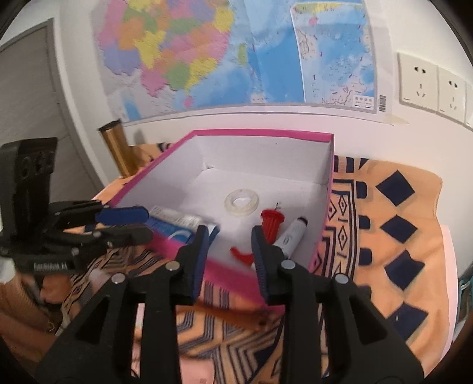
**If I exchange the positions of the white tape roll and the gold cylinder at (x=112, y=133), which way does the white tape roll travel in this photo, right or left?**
Left

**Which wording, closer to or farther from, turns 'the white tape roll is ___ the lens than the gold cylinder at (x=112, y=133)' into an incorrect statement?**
Farther from

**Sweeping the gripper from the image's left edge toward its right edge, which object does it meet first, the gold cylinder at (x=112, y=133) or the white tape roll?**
The gold cylinder

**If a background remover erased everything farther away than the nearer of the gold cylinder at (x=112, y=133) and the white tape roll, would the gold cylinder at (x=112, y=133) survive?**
No

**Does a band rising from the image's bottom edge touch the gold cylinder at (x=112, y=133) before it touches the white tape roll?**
No

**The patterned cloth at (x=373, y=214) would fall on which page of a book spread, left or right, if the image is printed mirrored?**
Left

